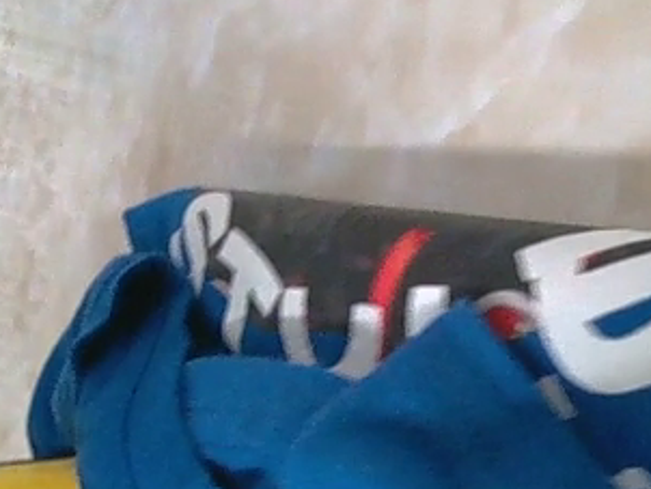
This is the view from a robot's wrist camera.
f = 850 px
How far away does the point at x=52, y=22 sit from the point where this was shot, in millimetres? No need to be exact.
455

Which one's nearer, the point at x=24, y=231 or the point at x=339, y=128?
point at x=339, y=128

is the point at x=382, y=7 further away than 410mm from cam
Nope.

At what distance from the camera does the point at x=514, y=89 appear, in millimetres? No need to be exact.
169

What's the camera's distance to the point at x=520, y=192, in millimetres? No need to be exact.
162

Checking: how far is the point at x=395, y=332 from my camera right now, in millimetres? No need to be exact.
144

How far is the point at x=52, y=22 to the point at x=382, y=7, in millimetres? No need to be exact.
289

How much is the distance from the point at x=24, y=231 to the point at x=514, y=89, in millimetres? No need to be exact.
327

